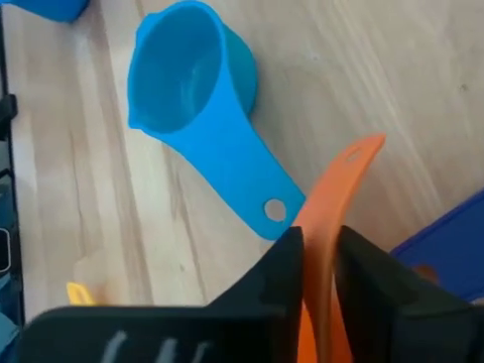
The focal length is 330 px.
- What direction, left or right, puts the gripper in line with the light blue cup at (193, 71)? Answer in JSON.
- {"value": "left"}
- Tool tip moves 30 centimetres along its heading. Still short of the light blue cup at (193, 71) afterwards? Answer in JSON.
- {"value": false}
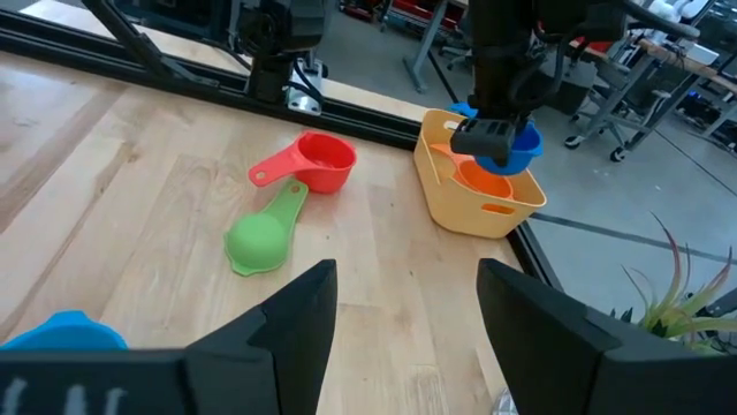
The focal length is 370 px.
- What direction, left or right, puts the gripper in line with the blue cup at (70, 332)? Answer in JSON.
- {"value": "left"}
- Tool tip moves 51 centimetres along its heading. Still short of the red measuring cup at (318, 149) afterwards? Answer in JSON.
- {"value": false}
